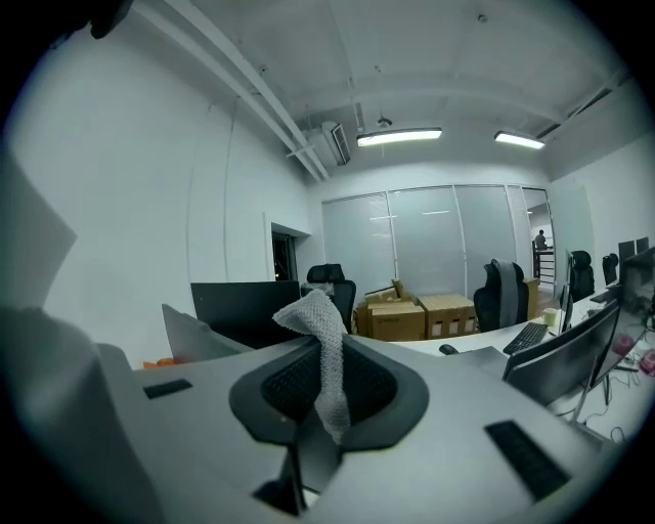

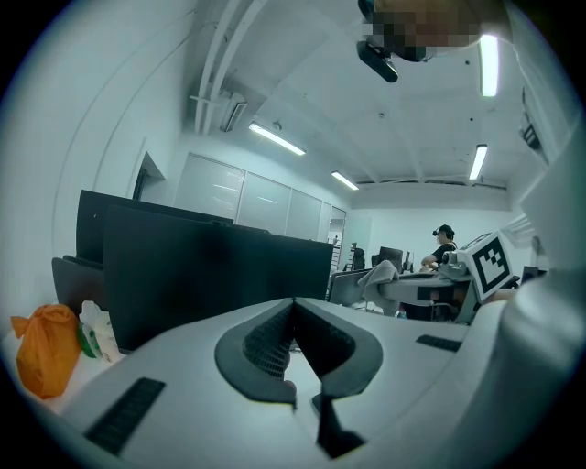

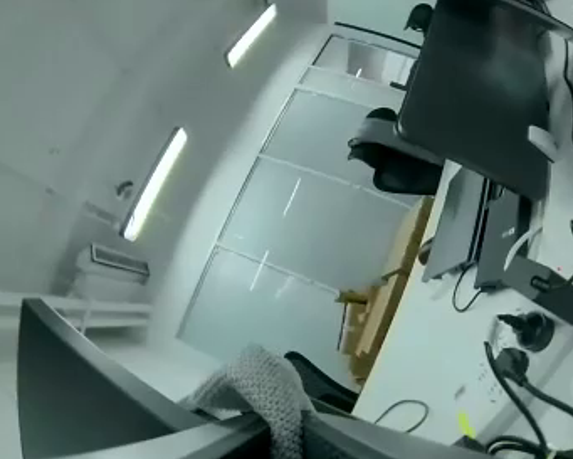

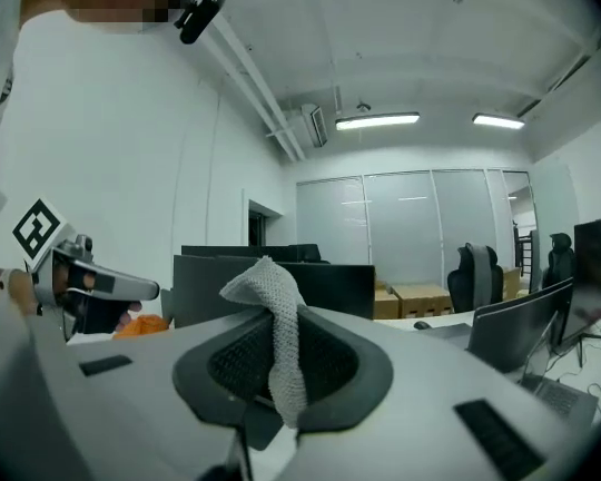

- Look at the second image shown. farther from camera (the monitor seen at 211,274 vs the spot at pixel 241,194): The spot at pixel 241,194
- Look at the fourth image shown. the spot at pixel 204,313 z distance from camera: 0.36 m
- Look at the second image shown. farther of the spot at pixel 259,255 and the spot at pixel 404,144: The spot at pixel 404,144
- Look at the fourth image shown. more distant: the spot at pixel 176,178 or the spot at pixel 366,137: The spot at pixel 366,137
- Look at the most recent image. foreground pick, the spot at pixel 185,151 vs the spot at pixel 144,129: The spot at pixel 144,129
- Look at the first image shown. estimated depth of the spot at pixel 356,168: 2.62 m
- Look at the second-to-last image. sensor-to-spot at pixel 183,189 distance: 3.22 m
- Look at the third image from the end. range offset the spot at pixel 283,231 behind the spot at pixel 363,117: 1.29 m
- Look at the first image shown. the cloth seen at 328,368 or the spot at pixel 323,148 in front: The cloth seen at 328,368
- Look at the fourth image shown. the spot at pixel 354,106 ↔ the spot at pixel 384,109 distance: 0.57 m
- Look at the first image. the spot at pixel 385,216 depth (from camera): 2.51 m
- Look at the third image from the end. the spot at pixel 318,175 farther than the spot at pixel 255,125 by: 2.11 m
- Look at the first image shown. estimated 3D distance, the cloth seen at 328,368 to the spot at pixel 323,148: 2.82 m
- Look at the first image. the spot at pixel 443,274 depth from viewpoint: 2.24 m
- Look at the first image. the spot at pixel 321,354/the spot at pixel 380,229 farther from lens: The spot at pixel 380,229
